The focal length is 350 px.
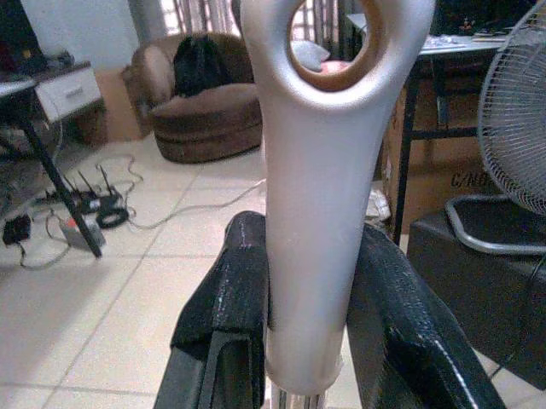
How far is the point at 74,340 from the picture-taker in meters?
1.060

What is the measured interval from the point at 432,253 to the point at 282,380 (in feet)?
2.984

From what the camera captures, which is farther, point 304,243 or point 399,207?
point 399,207

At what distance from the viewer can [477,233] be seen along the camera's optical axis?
2.689ft

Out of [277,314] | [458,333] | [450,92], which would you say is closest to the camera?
[458,333]

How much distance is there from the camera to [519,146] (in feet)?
2.284

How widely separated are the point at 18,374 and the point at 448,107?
4.691ft

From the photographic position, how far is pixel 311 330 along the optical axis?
0.084 meters

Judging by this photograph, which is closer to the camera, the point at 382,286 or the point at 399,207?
the point at 382,286

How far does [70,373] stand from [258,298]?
1.158m

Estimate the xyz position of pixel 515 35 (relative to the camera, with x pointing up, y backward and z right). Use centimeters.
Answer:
(31.9, -64.6, 45.1)

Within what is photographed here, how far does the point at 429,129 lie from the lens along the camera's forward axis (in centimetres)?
107.1

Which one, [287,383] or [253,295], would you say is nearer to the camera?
[253,295]

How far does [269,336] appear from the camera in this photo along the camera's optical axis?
92mm

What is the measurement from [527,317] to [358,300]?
0.915 m

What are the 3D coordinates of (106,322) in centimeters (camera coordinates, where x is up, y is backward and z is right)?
(-37.7, -110.7, -54.1)

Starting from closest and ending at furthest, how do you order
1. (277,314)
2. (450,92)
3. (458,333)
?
1. (458,333)
2. (277,314)
3. (450,92)

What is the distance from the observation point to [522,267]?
0.749 m

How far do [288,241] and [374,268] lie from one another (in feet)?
0.064

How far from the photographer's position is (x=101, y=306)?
1167 millimetres

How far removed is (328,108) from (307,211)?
2.0cm

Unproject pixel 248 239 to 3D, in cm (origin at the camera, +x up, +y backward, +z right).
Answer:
(-0.8, -8.2, -0.6)

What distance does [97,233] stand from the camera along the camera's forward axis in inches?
56.46
